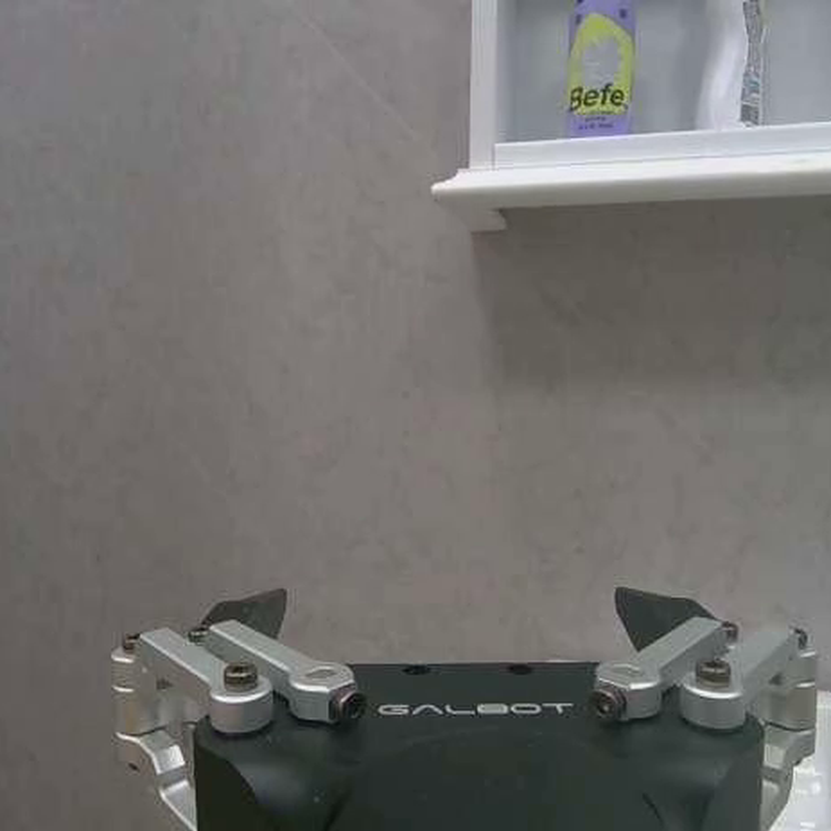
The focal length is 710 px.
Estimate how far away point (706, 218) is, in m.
0.54
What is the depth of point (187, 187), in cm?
66.4
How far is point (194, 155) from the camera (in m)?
0.66
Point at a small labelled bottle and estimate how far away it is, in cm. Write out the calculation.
Position in the image: (602, 34)
Edge pixels: (567, 67), (632, 70)
Apparent size = √((632 − 567)² + (70 − 67)²) = 65 px
True size ≈ 4.4 cm
Depth = focal length × true size / apparent size = 710 × 4.4 / 65 = 48.1 cm
